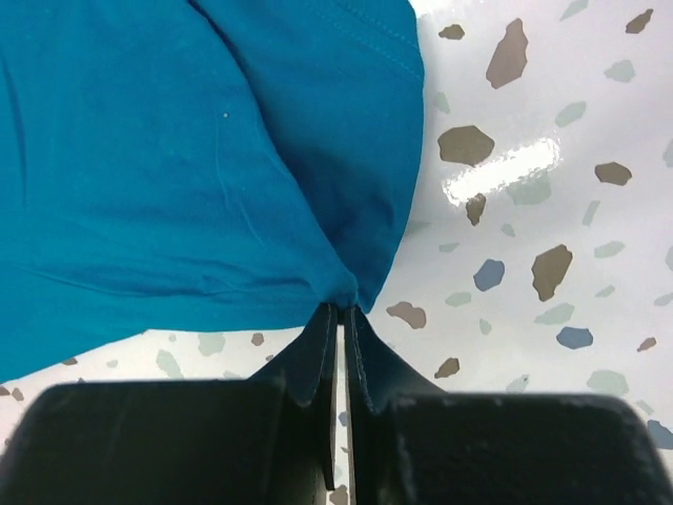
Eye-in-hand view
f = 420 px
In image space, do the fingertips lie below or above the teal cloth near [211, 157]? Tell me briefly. In the photo, the fingertips are below the teal cloth near [211, 157].
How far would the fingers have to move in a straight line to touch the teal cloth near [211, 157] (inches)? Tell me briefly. roughly 3in
